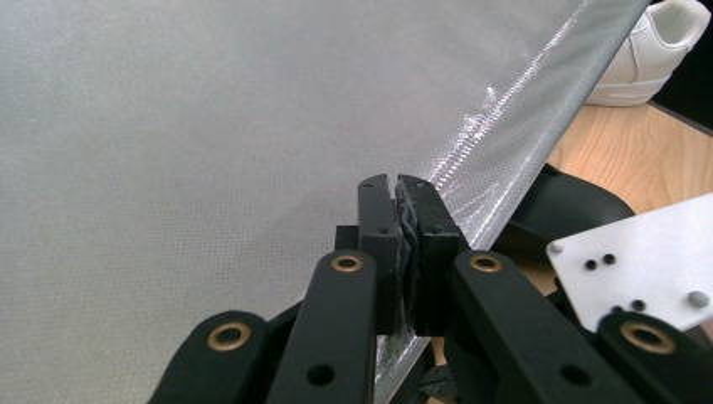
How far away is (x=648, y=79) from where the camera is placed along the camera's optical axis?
15.75 inches

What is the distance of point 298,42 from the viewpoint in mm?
178

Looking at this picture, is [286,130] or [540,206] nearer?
[286,130]

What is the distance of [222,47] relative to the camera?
174mm

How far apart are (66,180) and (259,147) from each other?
0.07m

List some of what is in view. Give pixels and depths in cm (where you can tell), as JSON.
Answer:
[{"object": "grey mesh shelf", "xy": [211, 152]}, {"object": "black slipper", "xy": [572, 206], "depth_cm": 30.7}]

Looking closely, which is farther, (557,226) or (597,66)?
(557,226)

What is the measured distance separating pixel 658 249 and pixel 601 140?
316 mm

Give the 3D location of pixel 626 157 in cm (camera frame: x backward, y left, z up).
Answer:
(-39.8, -29.6, 4.9)

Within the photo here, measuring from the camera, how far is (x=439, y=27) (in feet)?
0.61

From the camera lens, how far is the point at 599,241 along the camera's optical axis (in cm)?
15.7

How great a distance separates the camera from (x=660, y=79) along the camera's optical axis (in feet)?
1.33

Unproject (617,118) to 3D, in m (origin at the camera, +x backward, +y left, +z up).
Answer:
(-0.427, -0.308, 0.099)

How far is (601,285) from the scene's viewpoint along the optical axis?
0.15m

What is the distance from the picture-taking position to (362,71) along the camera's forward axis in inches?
6.93

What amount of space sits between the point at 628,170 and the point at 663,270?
30.5 centimetres

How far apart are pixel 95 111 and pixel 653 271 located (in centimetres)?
24.1
